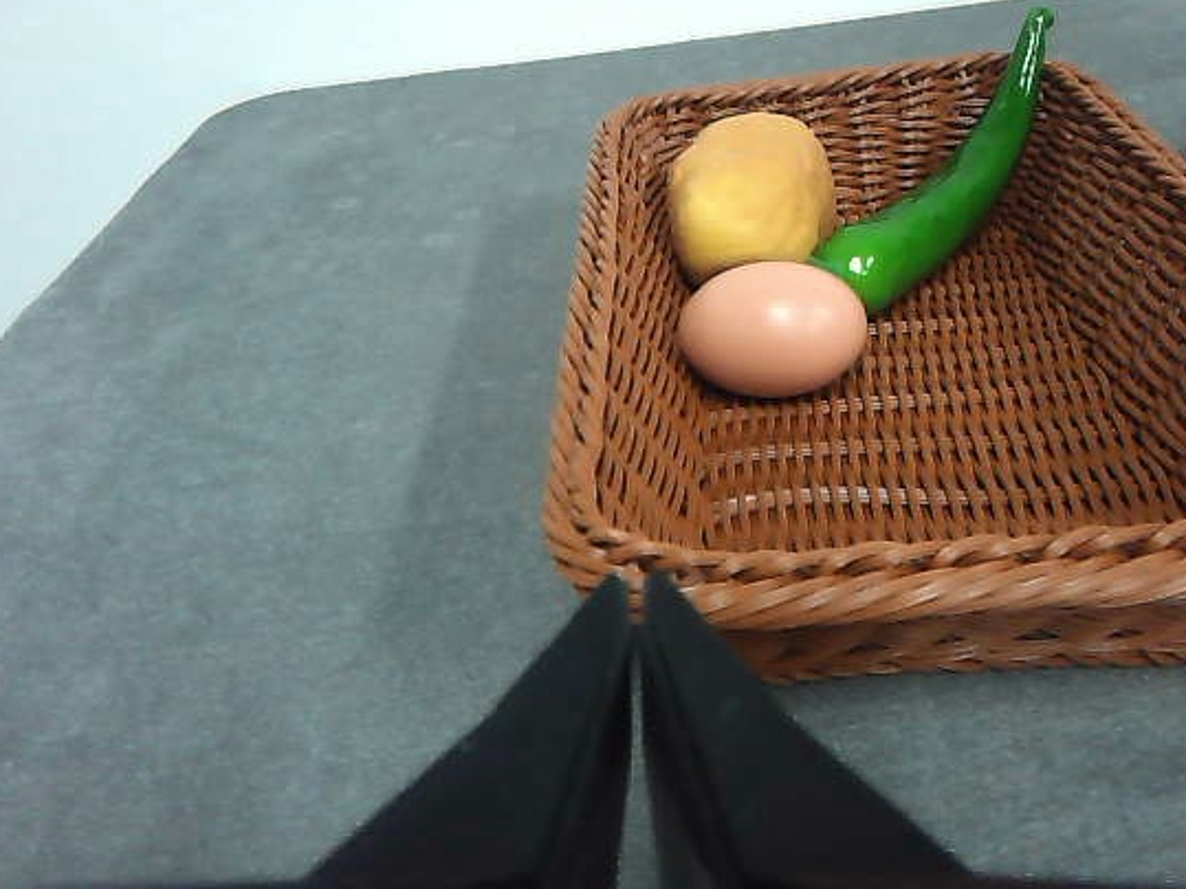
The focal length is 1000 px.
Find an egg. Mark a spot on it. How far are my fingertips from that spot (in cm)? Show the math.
Where the fingertips would meet: at (645, 602), depth ≈ 12.3 cm
Egg: at (773, 328), depth ≈ 30.5 cm
Ahead = object depth − fingertip depth = 30.5 − 12.3 = 18.2 cm
Right of the fingertips ≈ 4.1 cm
Down from the fingertips ≈ -4.0 cm
Straight-line distance = √(ahead² + right² + down²) = √(18.2² + 4.1² + (-4.0)²) = 19.1 cm
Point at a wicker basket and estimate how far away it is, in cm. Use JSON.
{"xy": [951, 494], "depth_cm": 28.7}
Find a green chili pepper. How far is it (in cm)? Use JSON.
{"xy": [942, 196], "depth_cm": 36.9}
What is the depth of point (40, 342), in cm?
44.0
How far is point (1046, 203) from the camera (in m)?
0.382
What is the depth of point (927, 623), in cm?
21.8
